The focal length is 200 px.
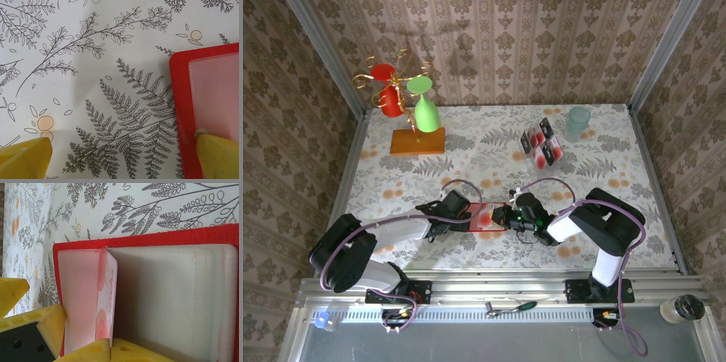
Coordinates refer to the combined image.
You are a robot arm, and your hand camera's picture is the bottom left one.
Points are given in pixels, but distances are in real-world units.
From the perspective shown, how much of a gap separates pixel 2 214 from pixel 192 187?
0.630m

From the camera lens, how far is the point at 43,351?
0.459 feet

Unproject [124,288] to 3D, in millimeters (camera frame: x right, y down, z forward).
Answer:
(3, 8, 101)

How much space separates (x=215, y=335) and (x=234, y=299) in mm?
13

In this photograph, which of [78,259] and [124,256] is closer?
[124,256]

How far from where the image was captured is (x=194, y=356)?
0.233ft

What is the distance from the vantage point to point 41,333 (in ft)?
0.448

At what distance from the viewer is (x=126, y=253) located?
0.099 metres

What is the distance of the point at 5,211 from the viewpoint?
47.6cm

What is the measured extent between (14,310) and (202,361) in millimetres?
383

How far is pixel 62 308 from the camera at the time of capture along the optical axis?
171 millimetres

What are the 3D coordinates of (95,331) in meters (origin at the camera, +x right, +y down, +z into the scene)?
(-0.016, 0.040, 0.135)

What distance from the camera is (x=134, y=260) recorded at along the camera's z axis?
0.309ft

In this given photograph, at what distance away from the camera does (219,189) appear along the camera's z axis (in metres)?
0.074

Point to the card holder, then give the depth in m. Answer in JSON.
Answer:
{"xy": [168, 304], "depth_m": 0.079}

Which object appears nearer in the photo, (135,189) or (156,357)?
(156,357)

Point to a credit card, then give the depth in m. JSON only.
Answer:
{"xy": [106, 289], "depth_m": 0.106}

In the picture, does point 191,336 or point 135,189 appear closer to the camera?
point 191,336

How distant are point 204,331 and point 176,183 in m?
0.062
